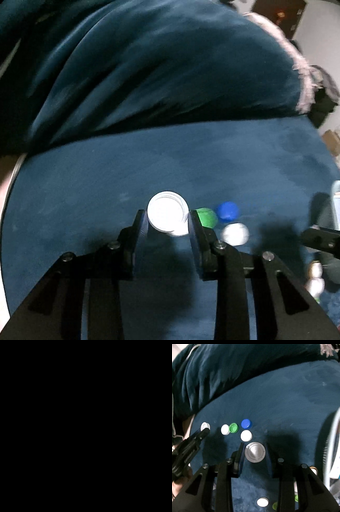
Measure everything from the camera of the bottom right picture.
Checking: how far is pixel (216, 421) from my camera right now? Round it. Approximately 25 cm.
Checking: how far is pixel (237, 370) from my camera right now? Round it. Approximately 24 cm.
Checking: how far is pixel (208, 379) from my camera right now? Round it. Approximately 24 cm.
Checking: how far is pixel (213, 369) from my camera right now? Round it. Approximately 21 cm.
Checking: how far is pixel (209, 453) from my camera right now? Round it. Approximately 23 cm.
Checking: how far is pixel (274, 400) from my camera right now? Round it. Approximately 20 cm.
